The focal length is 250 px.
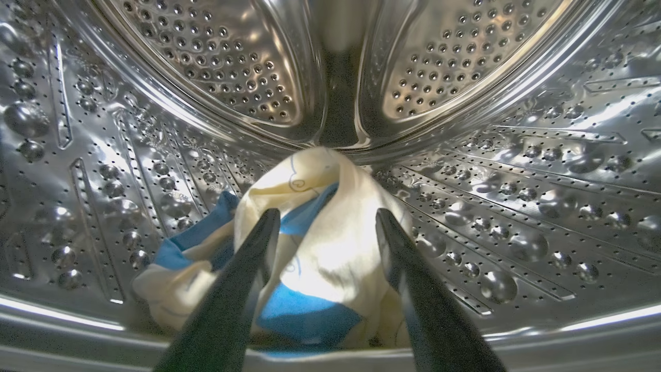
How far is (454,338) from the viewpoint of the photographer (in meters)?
0.057

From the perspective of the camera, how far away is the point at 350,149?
300 millimetres

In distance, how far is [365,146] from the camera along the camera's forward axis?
0.299 metres

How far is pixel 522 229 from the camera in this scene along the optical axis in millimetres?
179

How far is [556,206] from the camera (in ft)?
0.557

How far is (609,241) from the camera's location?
143mm

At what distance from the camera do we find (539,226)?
6.83 inches

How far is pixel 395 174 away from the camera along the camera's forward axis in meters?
0.275

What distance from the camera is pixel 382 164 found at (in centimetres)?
29.1

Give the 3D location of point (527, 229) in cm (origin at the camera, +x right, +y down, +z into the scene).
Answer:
(14.0, 3.4, 17.7)
